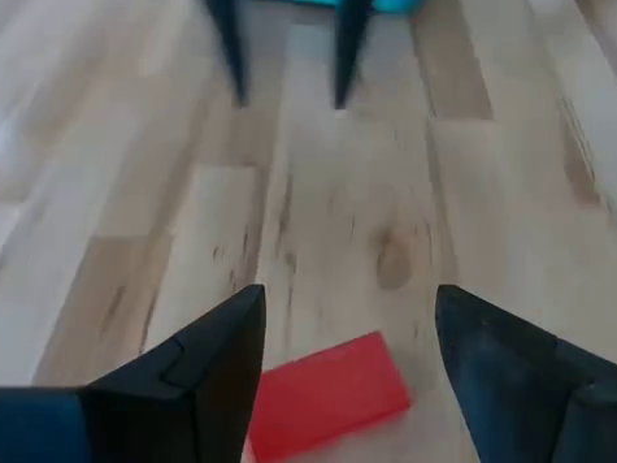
- how far forward along the approach axis is the red block at [330, 393] relative to the finger tips
Give it in millimeters.
- 35 mm
- Which way, and how far, should the hand shift sideways to be centered on the red block at [330, 393]? Give it in millimeters.
- Left by 5 mm
- Relative to the claw's center line in the wrist camera, how far up or down is the red block at [330, 393]? Give it in millimeters.
- Down by 58 mm
